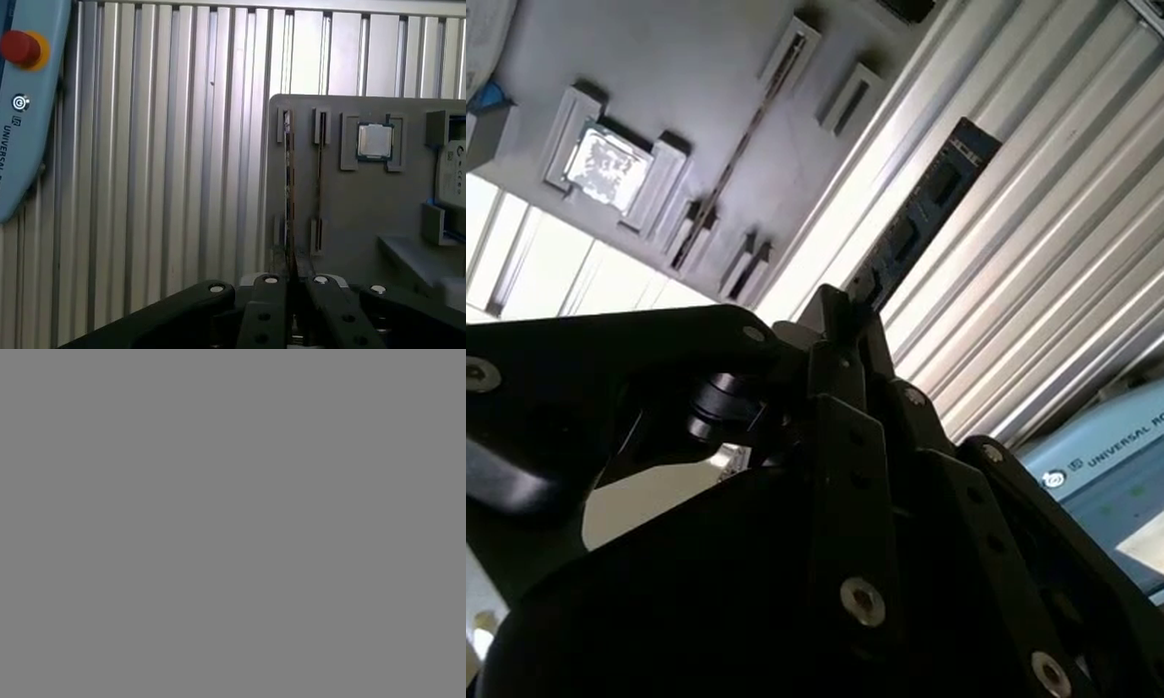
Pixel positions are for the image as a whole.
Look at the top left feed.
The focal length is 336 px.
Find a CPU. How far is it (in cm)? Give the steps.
Pixel: (374, 139)
Edges: (373, 159), (376, 124)
Span in pixels = sqrt((376 - 373)^2 + (159 - 124)^2) = 35 px
True span ≈ 3.5 cm
Distance from the camera = focal length * true span / span in pixels = 336 * 3.5 / 35 = 33.6 cm
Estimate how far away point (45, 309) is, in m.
0.36
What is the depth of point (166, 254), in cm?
35.5
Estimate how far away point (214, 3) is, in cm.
34.5
